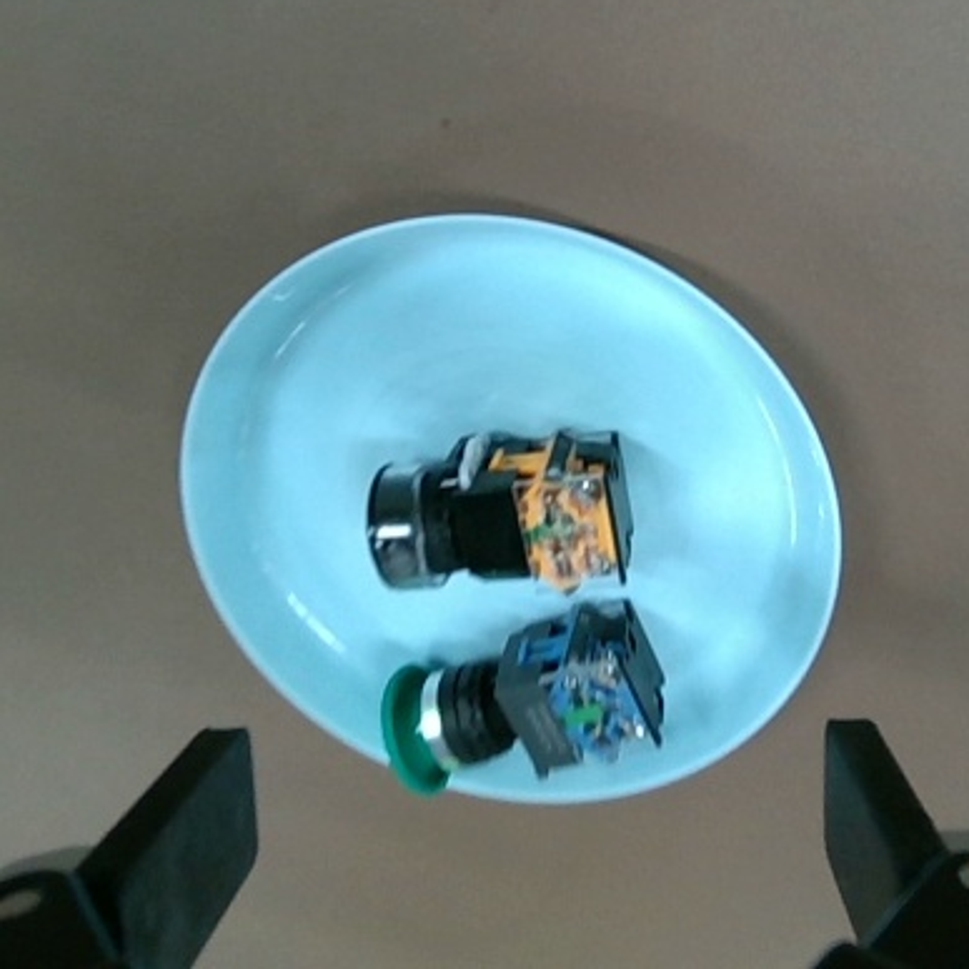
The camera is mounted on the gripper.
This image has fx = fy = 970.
Horizontally, the pale blue plate at x=296, y=369 is offset from the gripper to the left.
Relative to the camera, the orange switch at x=537, y=512 sits at a depth of twenty-five centimetres.
In the gripper's camera frame, the direction toward the pale blue plate at x=296, y=369 is up.
The arm's lateral step to align the jaws with the green-capped switch at x=537, y=694 is one centimetre to the left.
